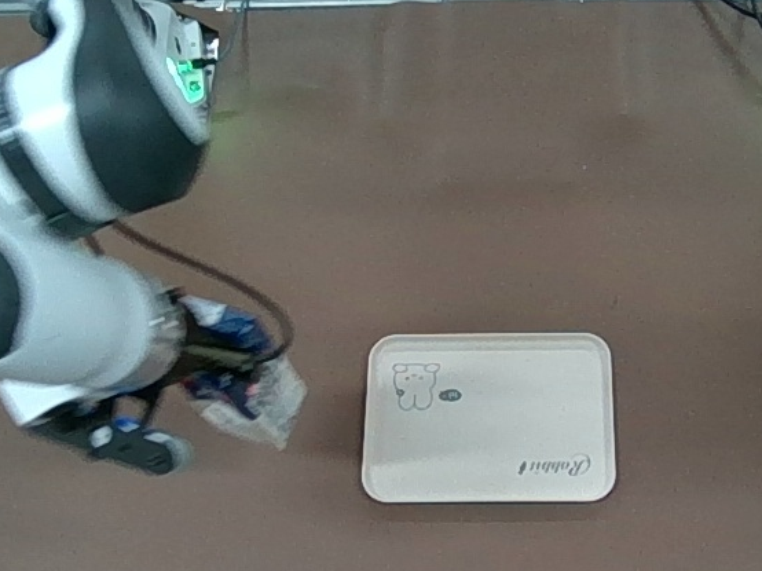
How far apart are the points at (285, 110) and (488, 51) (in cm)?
30.5
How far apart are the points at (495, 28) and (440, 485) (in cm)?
69.7
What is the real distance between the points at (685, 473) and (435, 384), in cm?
32.9
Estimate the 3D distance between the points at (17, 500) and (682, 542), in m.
0.806
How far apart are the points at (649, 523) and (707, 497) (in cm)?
7.8
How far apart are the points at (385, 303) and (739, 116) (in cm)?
56.6
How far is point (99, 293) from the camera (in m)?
0.525
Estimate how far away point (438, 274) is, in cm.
119.9
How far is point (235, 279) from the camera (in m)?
1.210
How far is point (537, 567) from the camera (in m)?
1.061
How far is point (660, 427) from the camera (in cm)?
111.7
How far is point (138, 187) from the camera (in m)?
0.508
